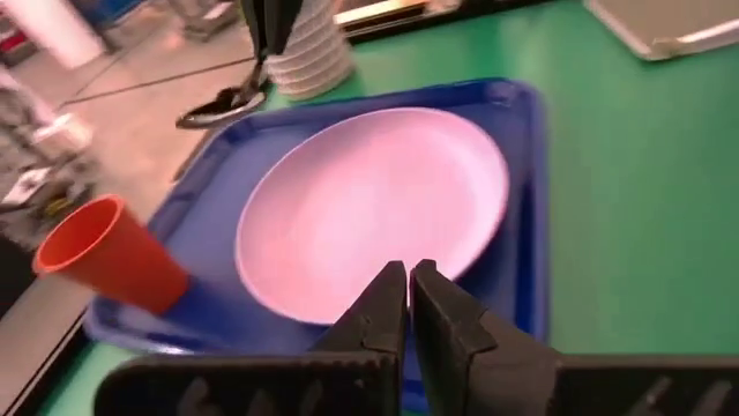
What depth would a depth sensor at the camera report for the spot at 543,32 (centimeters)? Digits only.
50.1

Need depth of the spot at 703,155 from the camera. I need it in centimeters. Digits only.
29.9

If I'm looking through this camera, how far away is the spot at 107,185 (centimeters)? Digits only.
292.5

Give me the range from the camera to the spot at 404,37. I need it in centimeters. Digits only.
62.7

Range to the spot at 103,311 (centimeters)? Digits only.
39.6

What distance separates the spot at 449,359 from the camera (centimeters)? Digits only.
6.6

